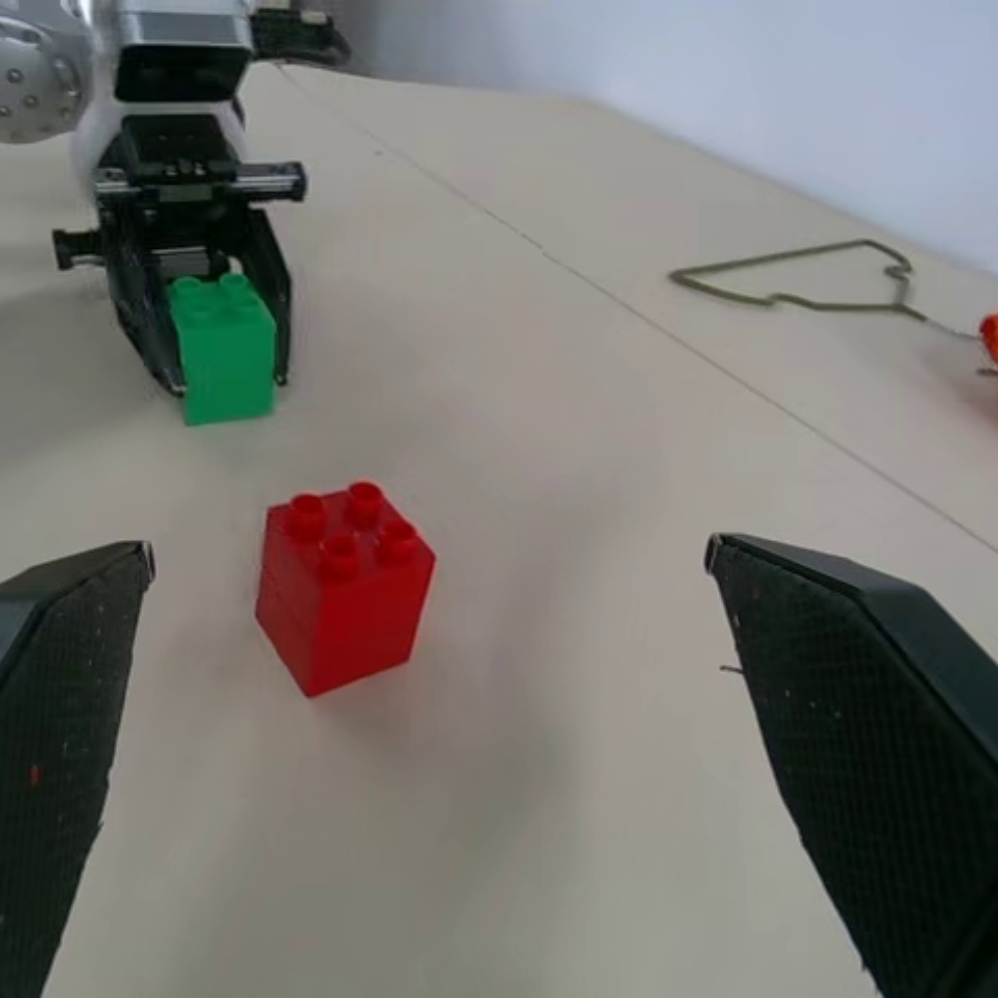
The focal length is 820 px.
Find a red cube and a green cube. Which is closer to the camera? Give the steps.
Red cube: pixel (348, 566), depth ≈ 18.6 cm
Green cube: pixel (223, 321), depth ≈ 27.2 cm
Depths: 18.6 < 27.2
Closer to the camera: red cube
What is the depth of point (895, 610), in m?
0.072
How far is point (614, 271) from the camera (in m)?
0.498
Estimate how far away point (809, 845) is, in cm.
8.1
